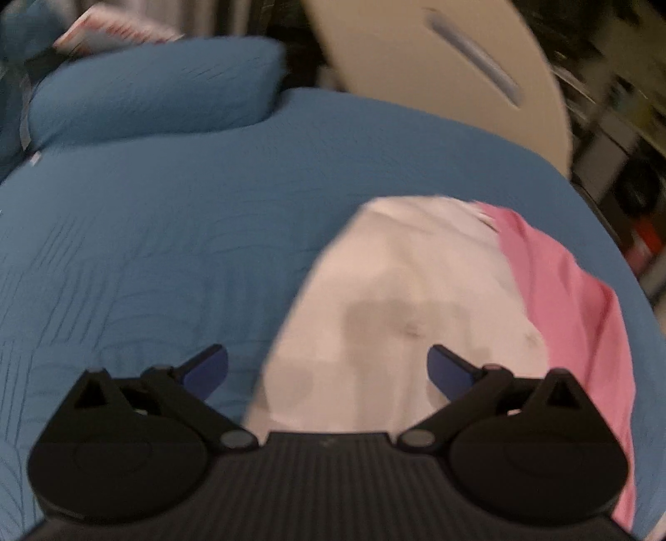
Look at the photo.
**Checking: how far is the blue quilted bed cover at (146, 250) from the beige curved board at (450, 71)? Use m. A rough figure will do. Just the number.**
0.87

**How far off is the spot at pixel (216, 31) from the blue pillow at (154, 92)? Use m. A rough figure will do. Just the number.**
1.06

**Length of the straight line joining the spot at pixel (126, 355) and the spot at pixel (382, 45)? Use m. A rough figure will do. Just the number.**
0.89

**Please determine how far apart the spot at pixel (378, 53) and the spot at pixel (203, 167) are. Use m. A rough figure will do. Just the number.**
0.66

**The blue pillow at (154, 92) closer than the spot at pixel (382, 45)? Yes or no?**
yes

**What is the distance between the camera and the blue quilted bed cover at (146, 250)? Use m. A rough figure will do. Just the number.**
0.25

